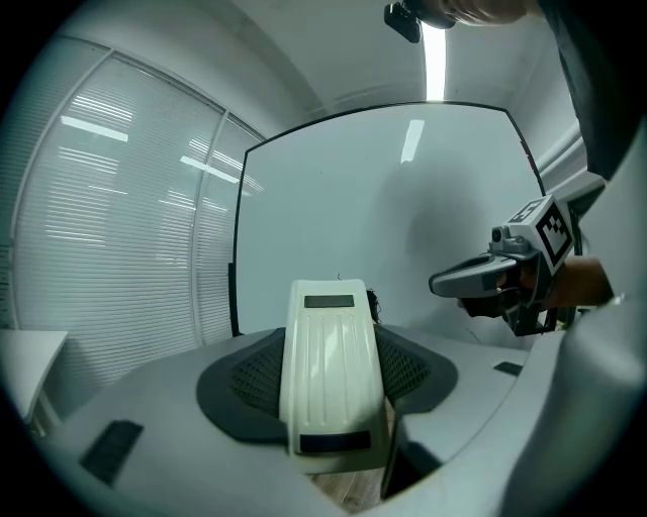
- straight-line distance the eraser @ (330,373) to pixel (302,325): 0.032 meters.
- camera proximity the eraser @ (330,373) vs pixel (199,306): The eraser @ (330,373).
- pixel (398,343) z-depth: 0.067 meters.
